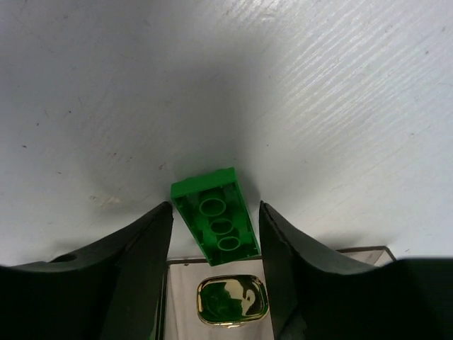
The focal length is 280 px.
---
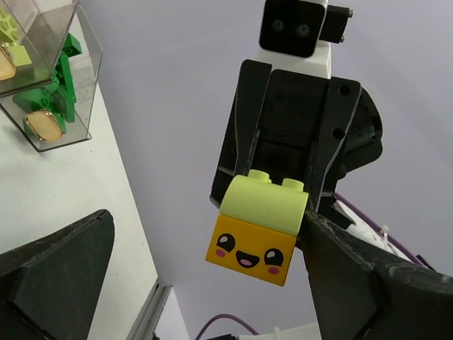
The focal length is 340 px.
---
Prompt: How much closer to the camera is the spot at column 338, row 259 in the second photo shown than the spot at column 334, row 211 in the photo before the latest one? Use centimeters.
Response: 6.4 cm

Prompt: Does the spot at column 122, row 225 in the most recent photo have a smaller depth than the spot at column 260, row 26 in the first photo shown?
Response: no

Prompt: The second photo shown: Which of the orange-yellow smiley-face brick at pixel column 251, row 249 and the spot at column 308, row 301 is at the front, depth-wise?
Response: the orange-yellow smiley-face brick at pixel column 251, row 249

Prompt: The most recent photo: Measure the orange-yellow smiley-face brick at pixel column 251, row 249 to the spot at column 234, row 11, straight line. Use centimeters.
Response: 68.0 cm

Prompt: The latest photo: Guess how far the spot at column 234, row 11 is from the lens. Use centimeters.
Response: 70.7 cm

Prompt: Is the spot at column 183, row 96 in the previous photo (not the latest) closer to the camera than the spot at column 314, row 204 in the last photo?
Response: yes

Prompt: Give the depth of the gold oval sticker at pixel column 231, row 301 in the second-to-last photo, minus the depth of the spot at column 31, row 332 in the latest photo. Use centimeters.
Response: 6.5 cm

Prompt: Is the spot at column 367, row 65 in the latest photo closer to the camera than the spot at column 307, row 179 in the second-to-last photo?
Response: no

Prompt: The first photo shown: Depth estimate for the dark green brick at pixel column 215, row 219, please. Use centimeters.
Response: 14.2 cm

